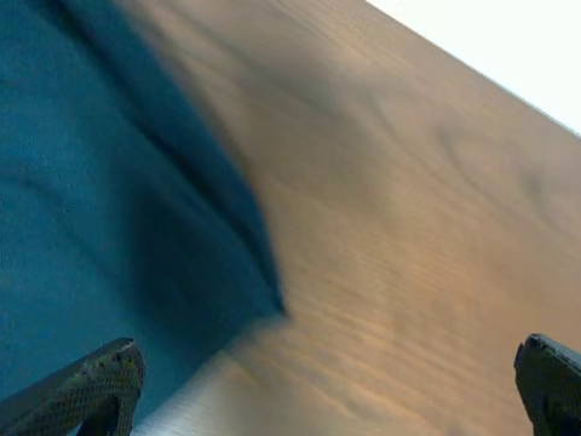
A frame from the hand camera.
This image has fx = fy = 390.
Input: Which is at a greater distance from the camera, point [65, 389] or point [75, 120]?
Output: point [75, 120]
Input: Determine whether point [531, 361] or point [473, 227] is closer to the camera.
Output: point [531, 361]
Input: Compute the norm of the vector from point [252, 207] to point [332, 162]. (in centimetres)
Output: 7.5 centimeters
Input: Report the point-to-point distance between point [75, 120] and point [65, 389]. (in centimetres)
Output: 23.2 centimeters
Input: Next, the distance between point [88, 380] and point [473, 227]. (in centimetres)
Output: 32.8 centimeters
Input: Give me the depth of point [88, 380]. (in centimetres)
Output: 8.0 centimeters
